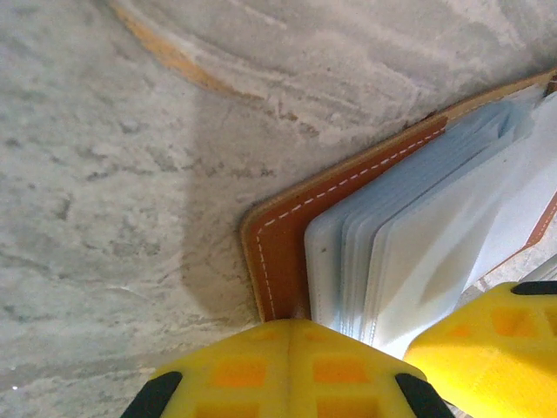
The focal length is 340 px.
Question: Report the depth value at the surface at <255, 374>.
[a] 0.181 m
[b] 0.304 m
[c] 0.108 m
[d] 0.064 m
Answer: d

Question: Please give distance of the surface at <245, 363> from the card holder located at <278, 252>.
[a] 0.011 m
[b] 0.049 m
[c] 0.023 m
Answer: c

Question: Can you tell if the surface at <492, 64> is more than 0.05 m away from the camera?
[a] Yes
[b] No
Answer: a

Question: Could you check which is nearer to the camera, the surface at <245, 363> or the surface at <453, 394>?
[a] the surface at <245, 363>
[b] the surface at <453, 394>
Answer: a

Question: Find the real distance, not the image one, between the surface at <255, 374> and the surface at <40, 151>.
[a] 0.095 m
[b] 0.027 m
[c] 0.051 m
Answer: c

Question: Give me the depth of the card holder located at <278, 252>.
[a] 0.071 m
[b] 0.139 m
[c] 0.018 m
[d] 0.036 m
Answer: a

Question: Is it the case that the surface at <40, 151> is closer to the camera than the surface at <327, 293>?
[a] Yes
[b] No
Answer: a

